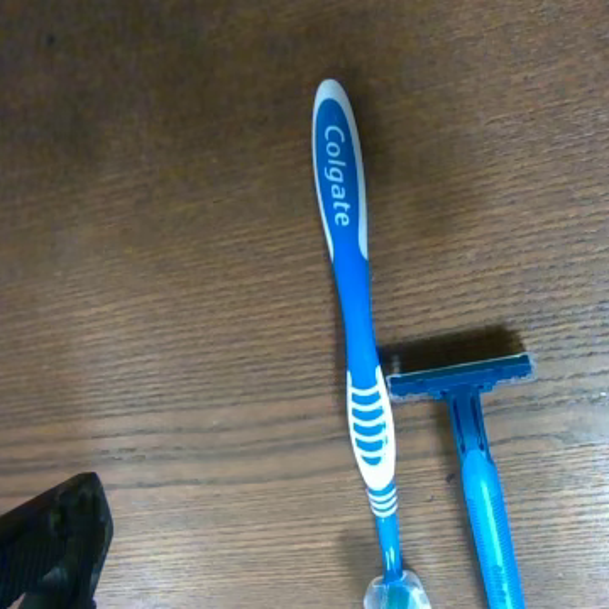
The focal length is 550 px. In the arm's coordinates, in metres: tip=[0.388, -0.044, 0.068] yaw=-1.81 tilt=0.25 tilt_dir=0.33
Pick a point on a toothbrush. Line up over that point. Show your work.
Toothbrush: at (373, 428)
Going straight down, the gripper lands at: (402, 374)
Offset right in the picture ~ -0.008 m
Offset up in the picture ~ -0.016 m
Picture right, in the arm's axes = (cos(yaw), sin(yaw)) = (cos(-1.81), sin(-1.81)) = (-0.237, -0.972)
Picture up, in the arm's axes = (-sin(yaw), cos(yaw)) = (0.972, -0.237)
Move = offset right * picture right + offset up * picture up = -0.008 * (-0.237, -0.972) + (-0.016) * (0.972, -0.237) = (-0.014, 0.012) m
New position = tip + move = (0.388, -0.044) + (-0.014, 0.012) = (0.374, -0.032) m
Length of the move = sqrt((-0.014)**2 + 0.012**2) = 0.018 m
Lined up to begin with (within 0.02 m)? 0.018 < 0.02, so yes
